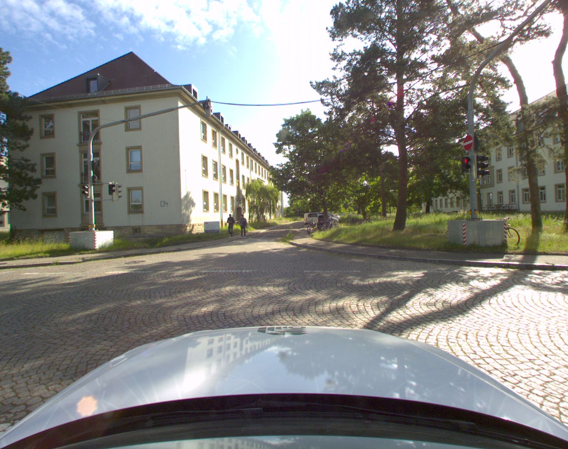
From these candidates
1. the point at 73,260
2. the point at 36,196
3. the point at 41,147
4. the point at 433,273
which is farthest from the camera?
the point at 41,147

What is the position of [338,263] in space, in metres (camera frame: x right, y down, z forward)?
(1.68, 1.18, 9.27)

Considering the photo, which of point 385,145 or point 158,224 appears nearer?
point 385,145

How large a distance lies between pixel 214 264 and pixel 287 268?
262cm

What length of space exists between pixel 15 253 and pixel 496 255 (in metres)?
19.5

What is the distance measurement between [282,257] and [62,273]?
702 cm

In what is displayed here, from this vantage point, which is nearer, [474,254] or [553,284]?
[553,284]

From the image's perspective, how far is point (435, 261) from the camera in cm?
954

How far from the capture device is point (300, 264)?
912 cm

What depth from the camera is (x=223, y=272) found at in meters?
8.13

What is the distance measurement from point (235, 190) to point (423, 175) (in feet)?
83.2

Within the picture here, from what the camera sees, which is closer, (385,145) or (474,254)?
(474,254)

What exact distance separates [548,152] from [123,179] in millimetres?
27276

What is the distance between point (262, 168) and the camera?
59077 millimetres

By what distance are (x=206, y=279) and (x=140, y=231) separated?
66.3 ft

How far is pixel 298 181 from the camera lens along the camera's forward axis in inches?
1256

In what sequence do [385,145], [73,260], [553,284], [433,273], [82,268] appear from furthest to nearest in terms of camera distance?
[385,145] → [73,260] → [82,268] → [433,273] → [553,284]

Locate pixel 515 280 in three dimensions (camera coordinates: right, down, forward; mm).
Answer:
(4817, 1143, 6317)

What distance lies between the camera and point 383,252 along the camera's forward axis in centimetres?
1140

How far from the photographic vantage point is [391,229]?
19.5 metres

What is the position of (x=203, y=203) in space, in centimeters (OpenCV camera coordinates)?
(-788, -211, 2866)

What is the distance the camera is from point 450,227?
11.8 m

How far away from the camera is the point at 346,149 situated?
16.4 m
